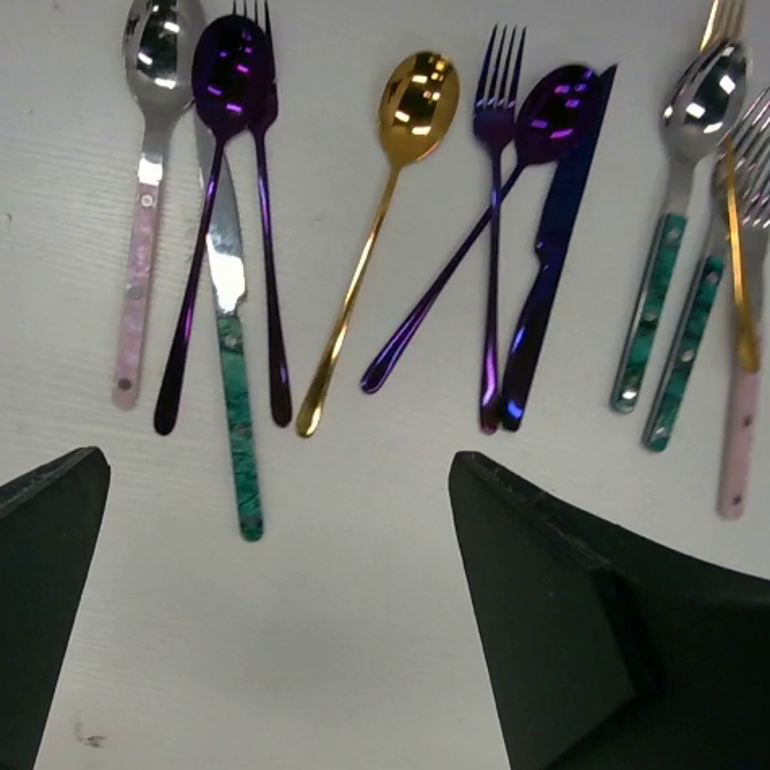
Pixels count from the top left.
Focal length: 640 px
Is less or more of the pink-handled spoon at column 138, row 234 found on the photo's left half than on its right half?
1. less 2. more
2.
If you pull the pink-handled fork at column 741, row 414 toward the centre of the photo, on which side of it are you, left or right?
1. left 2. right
1.
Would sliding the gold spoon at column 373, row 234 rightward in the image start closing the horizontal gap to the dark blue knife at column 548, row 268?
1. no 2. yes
2.
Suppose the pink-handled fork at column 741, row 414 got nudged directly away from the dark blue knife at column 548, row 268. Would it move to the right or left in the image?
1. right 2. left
1.
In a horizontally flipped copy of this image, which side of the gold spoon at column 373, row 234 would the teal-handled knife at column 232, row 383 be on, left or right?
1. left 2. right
2.
